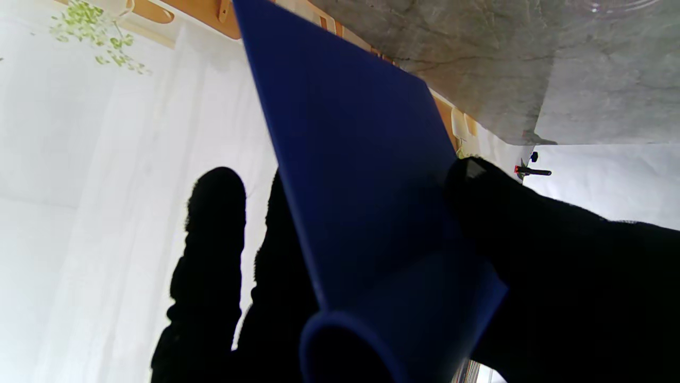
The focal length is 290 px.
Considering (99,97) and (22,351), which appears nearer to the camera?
(22,351)

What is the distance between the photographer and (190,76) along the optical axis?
310mm

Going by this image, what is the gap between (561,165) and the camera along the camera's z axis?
4.100ft

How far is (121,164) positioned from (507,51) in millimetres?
522

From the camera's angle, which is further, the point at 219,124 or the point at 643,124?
the point at 643,124

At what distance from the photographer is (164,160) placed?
28.4cm

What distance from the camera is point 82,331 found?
0.763 ft

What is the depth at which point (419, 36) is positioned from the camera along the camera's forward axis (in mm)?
455

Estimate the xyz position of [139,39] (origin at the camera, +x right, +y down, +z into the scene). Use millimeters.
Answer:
(-192, -153, 285)

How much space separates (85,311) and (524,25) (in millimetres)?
570

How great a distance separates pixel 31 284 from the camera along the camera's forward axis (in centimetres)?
21.8

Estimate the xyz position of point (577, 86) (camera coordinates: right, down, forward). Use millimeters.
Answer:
(407, -178, 477)

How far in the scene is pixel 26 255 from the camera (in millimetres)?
219

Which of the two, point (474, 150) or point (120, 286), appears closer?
point (120, 286)

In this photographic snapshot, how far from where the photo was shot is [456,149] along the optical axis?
0.65 metres

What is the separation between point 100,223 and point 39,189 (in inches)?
1.93

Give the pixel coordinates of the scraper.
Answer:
[361,186]
